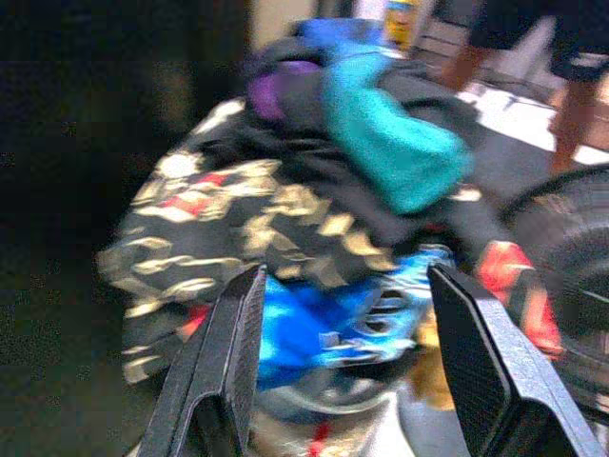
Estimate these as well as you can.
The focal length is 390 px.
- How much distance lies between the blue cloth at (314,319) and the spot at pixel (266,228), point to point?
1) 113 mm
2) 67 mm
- 2
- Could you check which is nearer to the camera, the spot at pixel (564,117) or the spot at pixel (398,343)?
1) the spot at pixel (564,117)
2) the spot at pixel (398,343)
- 2
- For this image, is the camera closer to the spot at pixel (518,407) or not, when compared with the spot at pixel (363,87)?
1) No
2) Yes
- 2
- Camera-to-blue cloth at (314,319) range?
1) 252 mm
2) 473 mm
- 1
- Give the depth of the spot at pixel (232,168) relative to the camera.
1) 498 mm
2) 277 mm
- 2
